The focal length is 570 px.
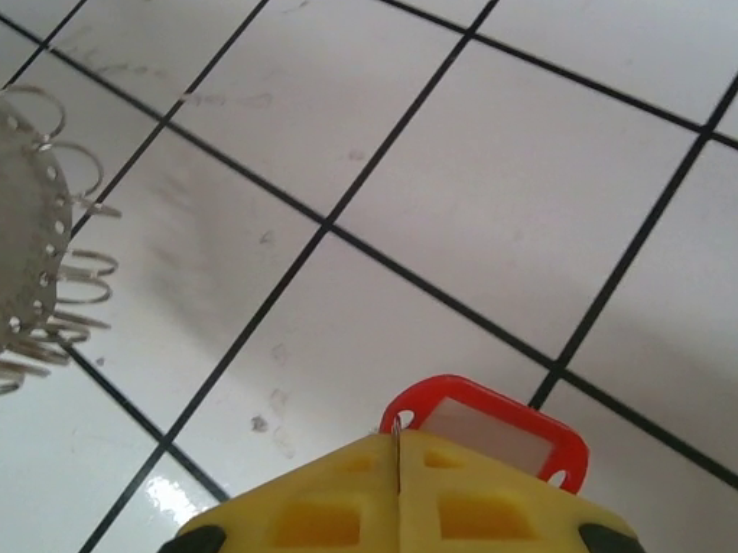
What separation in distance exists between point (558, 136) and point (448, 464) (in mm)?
162

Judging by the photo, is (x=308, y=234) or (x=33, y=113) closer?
(x=308, y=234)

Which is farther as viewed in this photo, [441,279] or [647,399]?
[441,279]

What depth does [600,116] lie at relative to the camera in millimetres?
207

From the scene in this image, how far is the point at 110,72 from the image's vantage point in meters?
0.28

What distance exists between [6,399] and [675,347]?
252 mm

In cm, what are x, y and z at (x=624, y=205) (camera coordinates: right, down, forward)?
(8.9, -2.5, 19.4)

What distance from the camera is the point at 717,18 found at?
20.7 cm

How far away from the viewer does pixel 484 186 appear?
0.21 m

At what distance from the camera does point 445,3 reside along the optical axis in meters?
0.24

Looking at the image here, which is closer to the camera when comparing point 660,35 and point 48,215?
point 48,215

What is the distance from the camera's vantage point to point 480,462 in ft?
0.26

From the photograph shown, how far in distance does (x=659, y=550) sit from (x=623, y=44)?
176mm

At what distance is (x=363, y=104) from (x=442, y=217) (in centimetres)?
6.3

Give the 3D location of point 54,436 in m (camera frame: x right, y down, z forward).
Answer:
(-0.121, 0.062, 0.224)

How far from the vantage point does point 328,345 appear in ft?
0.68

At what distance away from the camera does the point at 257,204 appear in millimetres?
233
